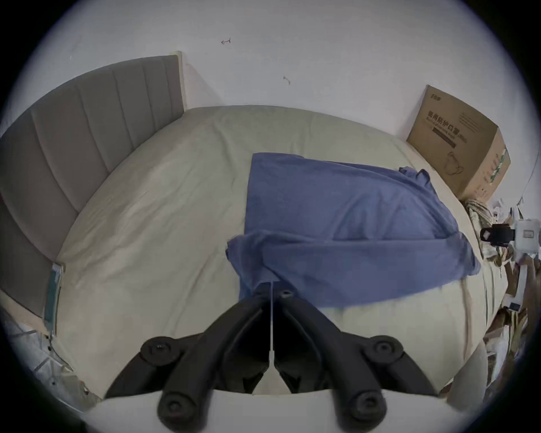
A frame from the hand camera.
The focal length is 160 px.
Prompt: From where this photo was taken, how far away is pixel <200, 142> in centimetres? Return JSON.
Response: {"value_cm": 42.2}

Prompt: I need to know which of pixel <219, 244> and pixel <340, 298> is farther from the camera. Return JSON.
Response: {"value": "pixel <219, 244>"}

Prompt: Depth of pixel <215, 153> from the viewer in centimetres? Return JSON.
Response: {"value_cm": 37.6}

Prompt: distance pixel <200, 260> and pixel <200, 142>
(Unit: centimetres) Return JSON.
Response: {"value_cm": 37.5}

